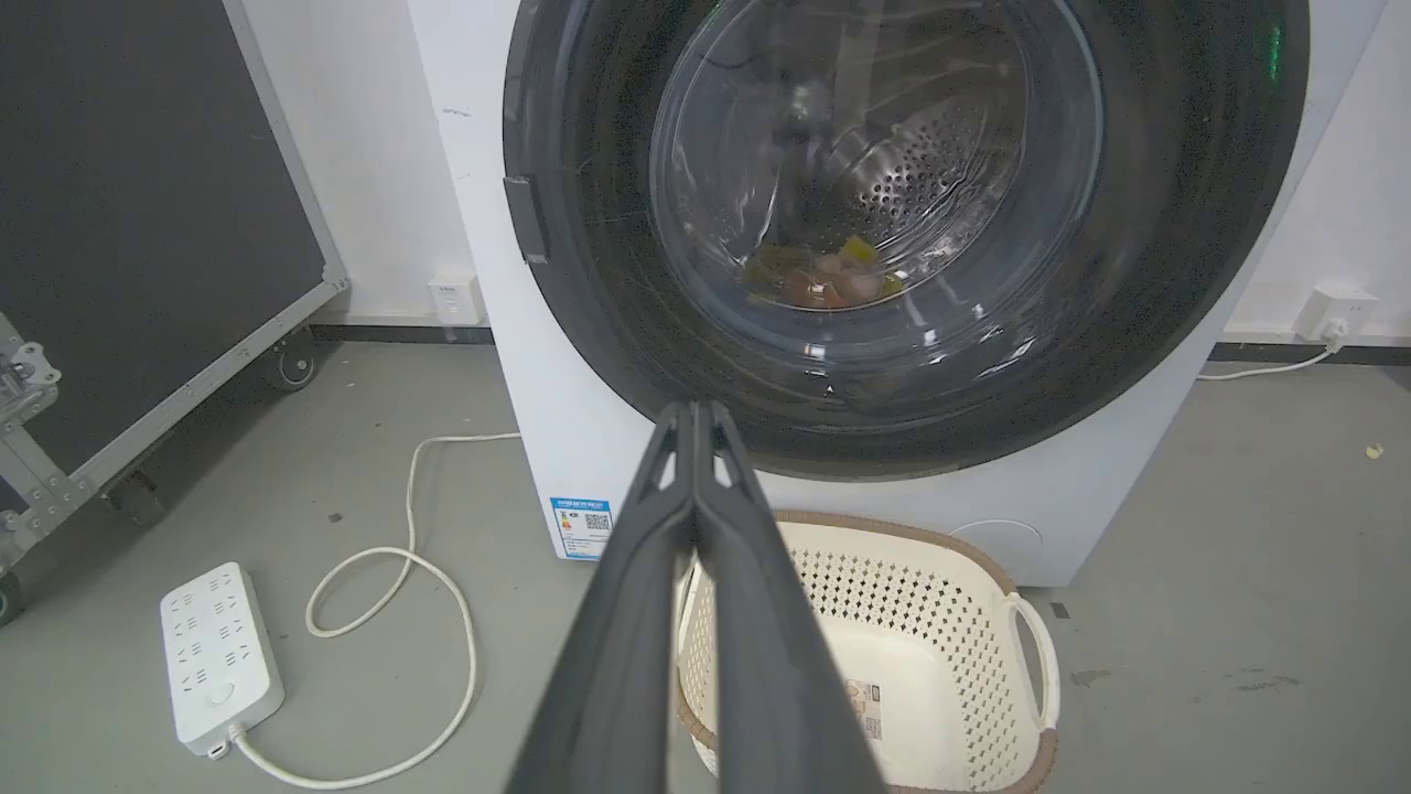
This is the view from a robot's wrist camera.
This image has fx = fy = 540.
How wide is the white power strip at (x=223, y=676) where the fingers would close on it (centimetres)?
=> approximately 11.3 cm
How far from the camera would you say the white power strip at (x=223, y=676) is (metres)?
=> approximately 0.569 m
